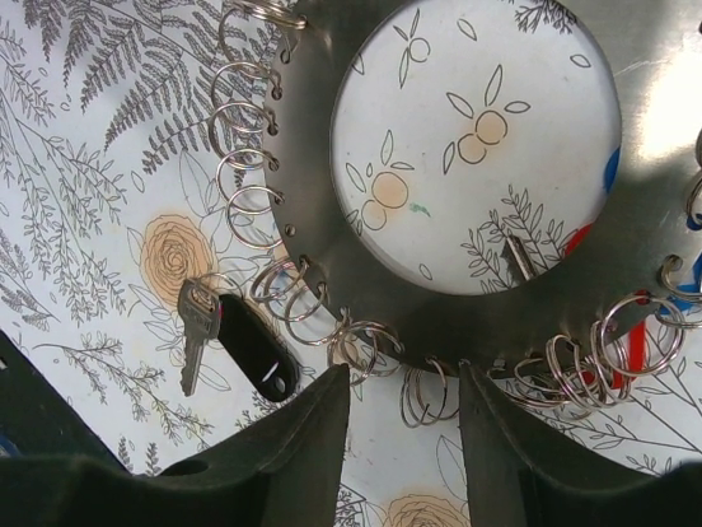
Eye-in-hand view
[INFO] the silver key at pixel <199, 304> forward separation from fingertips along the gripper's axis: 1.9 in
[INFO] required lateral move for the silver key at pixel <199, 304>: Left
